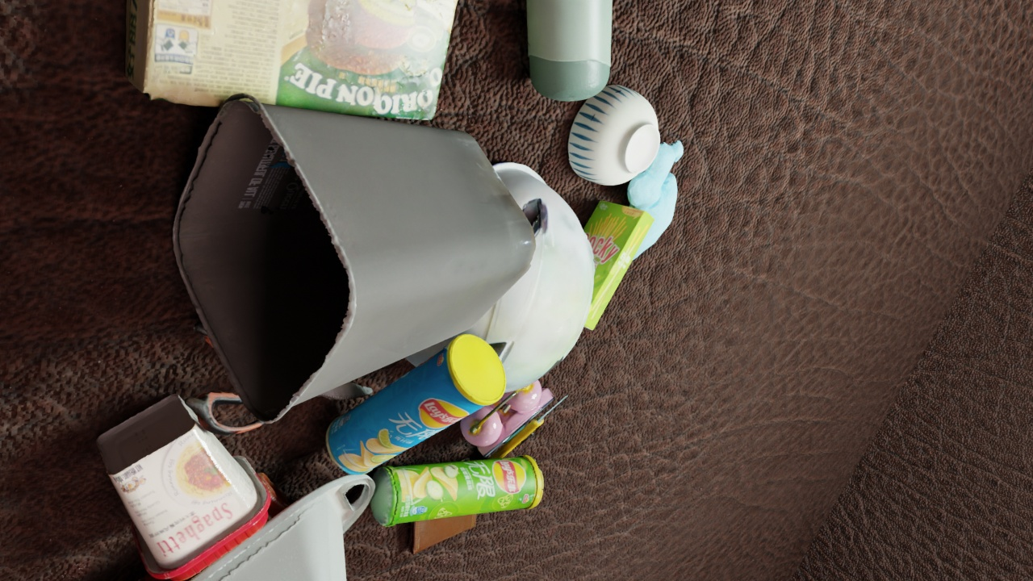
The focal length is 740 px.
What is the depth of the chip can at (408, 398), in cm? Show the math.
Edge pixels: (327, 449), (498, 356)
Actual size across the line of sight ~ 19.8 cm
Apparent size = sqrt((498 - 327)**2 + (449 - 356)**2) = 195 px
Distance from the camera = focal length * actual size / apparent size = 740 * 19.8 / 195 = 75.1 cm
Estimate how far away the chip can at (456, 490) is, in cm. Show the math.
Edge pixels: (371, 499), (544, 484)
Actual size across the line of sight ~ 21.9 cm
Apparent size = sqrt((544 - 371)**2 + (499 - 484)**2) = 174 px
Distance from the camera = focal length * actual size / apparent size = 740 * 21.9 / 174 = 93.1 cm
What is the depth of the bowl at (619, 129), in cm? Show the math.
Edge pixels: (613, 85), (613, 185)
Actual size across the line of sight ~ 11.8 cm
Apparent size = 185 - 85 = 100 px
Distance from the camera = focal length * actual size / apparent size = 740 * 11.8 / 100 = 87.3 cm
